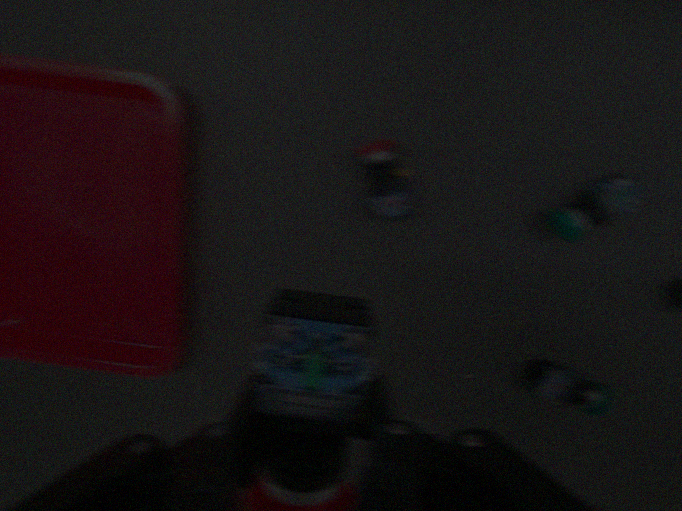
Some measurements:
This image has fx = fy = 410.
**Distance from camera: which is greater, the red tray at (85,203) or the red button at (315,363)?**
the red tray

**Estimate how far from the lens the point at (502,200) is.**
about 42.8 cm

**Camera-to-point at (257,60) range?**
about 40.8 cm

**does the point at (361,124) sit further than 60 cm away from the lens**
no

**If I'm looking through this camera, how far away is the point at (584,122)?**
about 40.4 cm

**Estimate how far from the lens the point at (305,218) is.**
about 44.6 cm

